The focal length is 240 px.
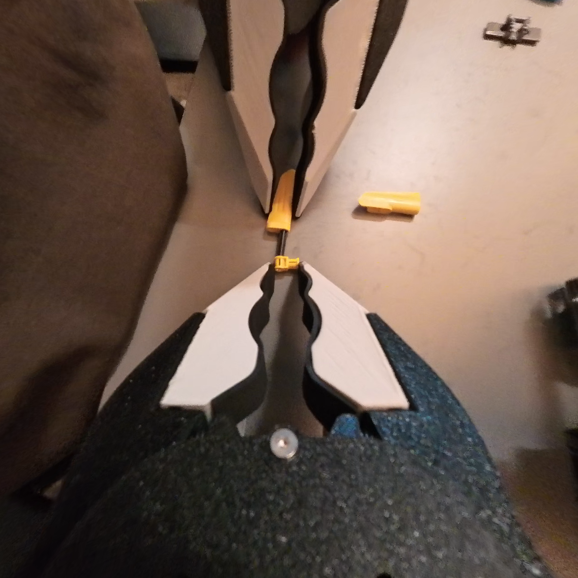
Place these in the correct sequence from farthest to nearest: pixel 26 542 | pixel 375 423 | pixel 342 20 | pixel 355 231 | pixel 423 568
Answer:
pixel 26 542 → pixel 355 231 → pixel 342 20 → pixel 375 423 → pixel 423 568

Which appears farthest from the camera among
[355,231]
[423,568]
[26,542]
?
[26,542]

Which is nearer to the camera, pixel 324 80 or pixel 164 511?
pixel 164 511

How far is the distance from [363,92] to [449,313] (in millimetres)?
131

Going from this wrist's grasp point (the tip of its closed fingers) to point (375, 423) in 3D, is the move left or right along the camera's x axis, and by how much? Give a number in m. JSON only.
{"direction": "right", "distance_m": 0.021}

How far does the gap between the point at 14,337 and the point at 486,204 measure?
268 mm

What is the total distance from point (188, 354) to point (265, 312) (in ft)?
0.12

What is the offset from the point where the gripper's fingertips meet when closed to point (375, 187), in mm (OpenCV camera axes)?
(59, -55, 12)

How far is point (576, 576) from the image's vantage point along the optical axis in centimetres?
11.6

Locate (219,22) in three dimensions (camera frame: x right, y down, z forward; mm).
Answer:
(-29, -113, 103)

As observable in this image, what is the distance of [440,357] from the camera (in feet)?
0.46

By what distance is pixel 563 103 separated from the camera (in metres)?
0.17

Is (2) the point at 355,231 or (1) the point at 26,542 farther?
(1) the point at 26,542

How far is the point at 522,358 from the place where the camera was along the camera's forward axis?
0.14 m

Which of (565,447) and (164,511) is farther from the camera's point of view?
(565,447)

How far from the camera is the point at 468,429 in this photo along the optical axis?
2.30 inches

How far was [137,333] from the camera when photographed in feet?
0.50

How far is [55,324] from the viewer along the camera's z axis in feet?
0.40

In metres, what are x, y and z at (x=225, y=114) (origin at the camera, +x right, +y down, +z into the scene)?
(-0.048, -0.131, 0.182)

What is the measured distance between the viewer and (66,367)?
0.418 ft

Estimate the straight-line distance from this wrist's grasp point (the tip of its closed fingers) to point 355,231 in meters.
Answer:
0.05

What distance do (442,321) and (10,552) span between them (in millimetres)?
375

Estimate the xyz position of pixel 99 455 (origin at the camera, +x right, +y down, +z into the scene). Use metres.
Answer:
(-0.042, 0.037, 0.053)

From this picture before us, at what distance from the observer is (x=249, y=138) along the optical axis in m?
0.13

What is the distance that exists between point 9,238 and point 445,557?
17.8 centimetres

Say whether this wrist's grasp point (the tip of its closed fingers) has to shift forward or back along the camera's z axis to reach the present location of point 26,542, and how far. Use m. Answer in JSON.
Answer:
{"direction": "forward", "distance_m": 0.045}

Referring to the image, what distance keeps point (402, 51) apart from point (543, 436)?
0.27 metres
